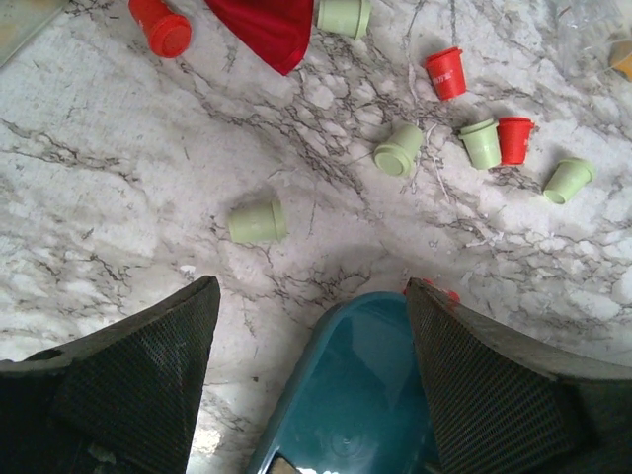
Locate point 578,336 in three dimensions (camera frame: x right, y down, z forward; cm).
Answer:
(28.0, 10.4, 40.8)

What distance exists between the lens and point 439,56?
0.350 metres

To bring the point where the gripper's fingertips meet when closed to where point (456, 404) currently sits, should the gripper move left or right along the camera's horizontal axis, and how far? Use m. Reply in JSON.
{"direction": "right", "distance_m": 0.041}

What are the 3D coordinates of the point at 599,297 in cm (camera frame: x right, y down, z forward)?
(31.2, 6.5, 42.0)

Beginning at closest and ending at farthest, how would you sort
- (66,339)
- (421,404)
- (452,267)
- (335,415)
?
(66,339) < (335,415) < (421,404) < (452,267)

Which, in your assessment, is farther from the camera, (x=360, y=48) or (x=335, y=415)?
(x=360, y=48)

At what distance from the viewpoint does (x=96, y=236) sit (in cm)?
28.9

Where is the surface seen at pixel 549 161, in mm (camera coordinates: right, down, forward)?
(252, -83, 414)

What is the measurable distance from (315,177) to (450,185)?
13.7 centimetres

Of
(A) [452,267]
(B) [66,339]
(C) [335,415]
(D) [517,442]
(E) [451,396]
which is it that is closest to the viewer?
(D) [517,442]

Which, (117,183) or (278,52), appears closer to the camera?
(117,183)

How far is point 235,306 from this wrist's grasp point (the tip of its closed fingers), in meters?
0.177

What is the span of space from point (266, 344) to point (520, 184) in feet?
0.998

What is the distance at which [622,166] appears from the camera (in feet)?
1.454

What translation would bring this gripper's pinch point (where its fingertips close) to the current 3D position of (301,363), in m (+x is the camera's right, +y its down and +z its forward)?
(-0.004, 0.077, 0.142)

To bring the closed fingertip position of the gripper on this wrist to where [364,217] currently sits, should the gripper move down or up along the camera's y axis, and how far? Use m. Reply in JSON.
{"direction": "up", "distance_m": 0.037}

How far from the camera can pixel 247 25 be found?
1.045 ft

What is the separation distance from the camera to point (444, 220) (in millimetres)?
372

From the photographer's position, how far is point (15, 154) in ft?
0.912

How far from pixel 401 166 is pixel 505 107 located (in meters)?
0.163

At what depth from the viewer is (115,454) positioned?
79 mm

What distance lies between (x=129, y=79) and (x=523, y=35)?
402mm

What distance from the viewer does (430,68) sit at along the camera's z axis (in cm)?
36.4

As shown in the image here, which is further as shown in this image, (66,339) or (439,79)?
(439,79)

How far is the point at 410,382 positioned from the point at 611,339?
252 millimetres

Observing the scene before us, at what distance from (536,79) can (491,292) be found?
0.239 metres

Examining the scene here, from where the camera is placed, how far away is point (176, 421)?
10.7cm
